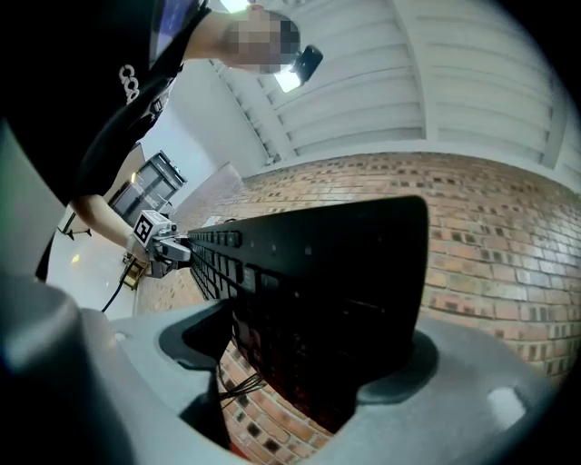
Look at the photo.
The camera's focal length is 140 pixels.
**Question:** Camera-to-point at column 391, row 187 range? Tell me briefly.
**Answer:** Close to 59.0 cm.

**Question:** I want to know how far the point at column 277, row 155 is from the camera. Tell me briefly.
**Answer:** Roughly 180.1 cm.

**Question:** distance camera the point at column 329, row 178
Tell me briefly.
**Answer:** 88.5 cm, roughly.

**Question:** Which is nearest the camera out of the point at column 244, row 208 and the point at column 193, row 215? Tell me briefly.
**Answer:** the point at column 244, row 208

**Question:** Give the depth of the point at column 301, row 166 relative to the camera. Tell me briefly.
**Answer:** It's roughly 122.1 cm from the lens.

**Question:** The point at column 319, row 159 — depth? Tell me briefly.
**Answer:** Around 116.6 cm.

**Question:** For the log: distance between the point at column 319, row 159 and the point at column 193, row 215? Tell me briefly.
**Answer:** I get 209.4 cm.

